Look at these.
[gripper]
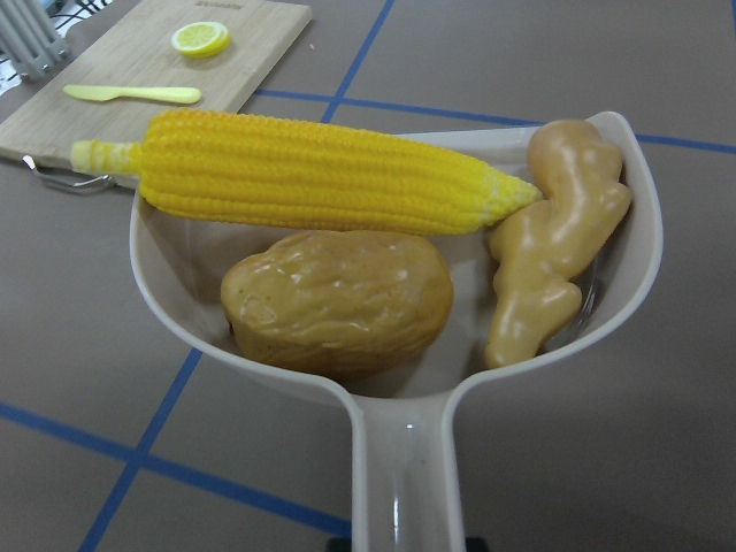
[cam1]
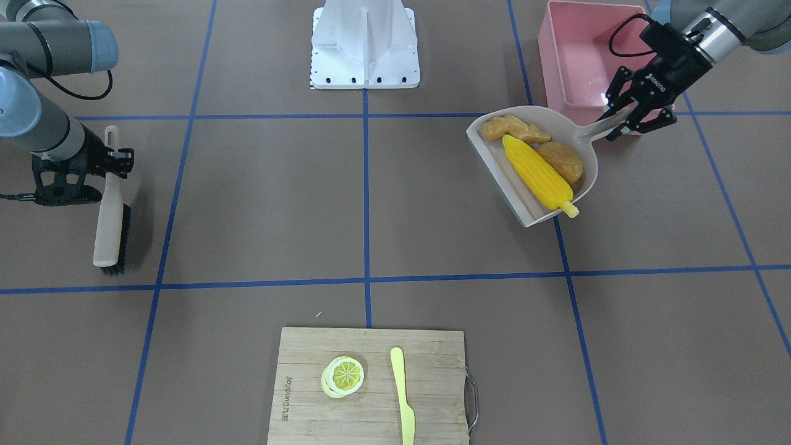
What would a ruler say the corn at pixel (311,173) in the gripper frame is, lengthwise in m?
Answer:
approx. 0.200 metres
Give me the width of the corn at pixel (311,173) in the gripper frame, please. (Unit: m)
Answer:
approx. 0.043 metres
